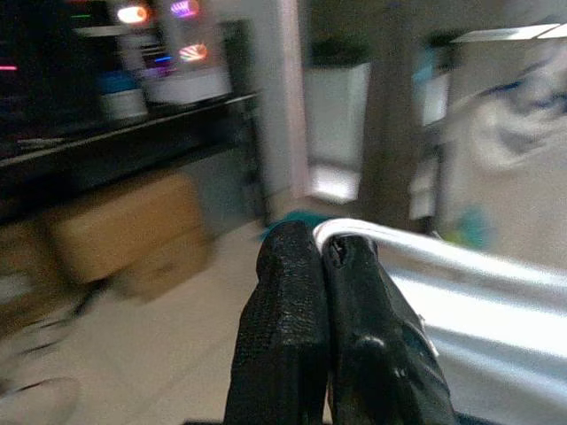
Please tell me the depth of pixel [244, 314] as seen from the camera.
~0.068 metres
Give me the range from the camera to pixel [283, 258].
~0.073 metres
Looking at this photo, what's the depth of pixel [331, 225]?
~0.095 metres
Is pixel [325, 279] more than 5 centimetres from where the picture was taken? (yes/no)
yes
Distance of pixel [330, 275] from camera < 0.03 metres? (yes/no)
no
